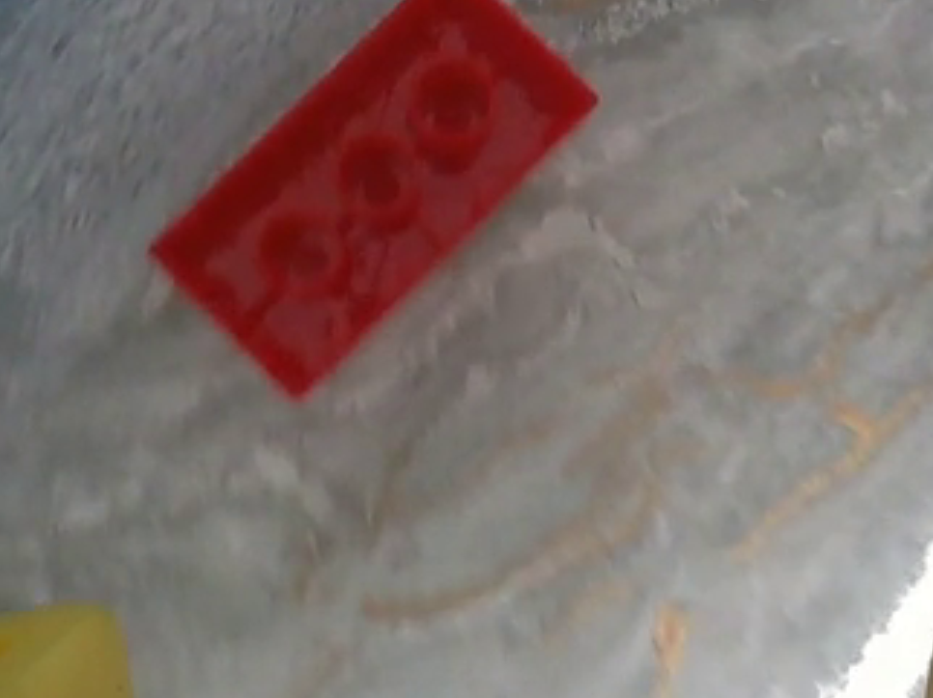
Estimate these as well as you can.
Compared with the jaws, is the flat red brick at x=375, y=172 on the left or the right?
Left, no doubt.
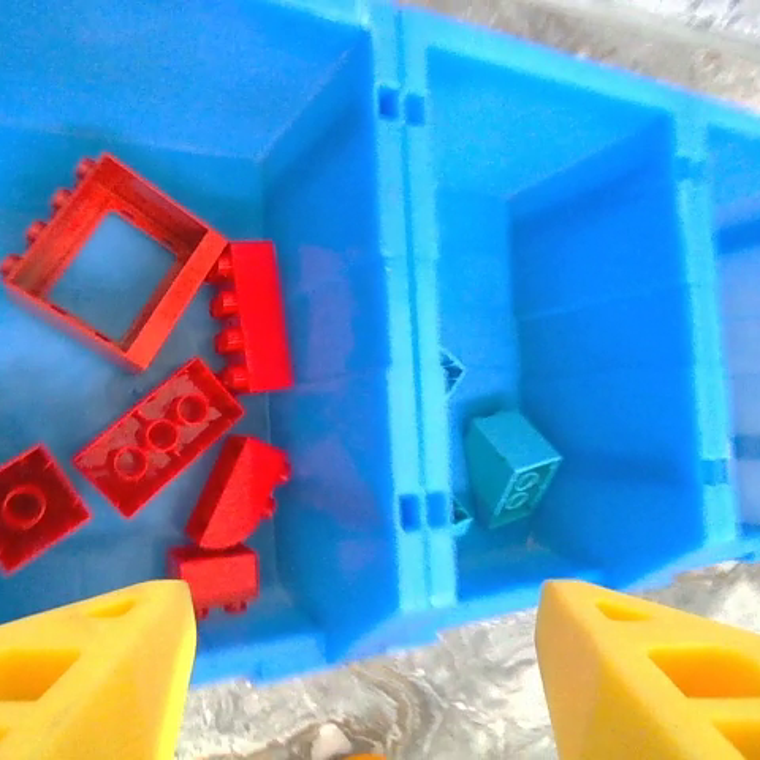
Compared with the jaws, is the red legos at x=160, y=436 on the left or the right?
Left, no doubt.
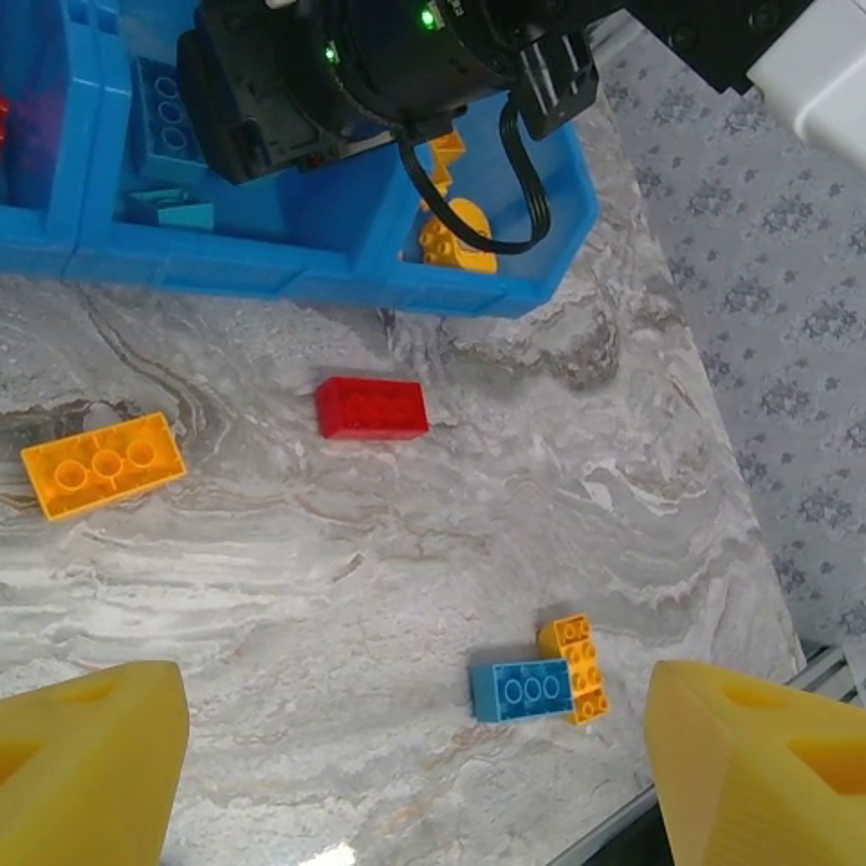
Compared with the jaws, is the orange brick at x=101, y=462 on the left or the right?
Left, no doubt.
